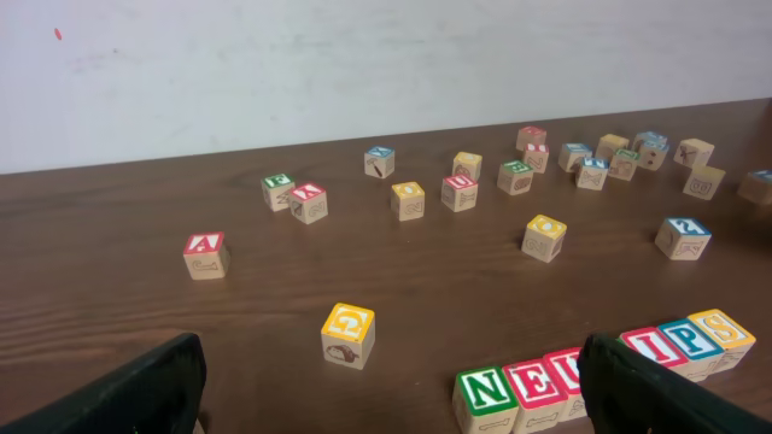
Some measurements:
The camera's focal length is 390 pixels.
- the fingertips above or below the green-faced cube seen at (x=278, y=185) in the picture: below
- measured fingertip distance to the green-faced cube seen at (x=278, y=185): 37.3 cm
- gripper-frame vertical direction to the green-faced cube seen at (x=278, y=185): down
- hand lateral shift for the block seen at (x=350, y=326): left by 2.6 cm
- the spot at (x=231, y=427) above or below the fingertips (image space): below
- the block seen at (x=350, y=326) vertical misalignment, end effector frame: down by 11.6 cm
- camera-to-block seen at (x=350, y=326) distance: 27.3 cm
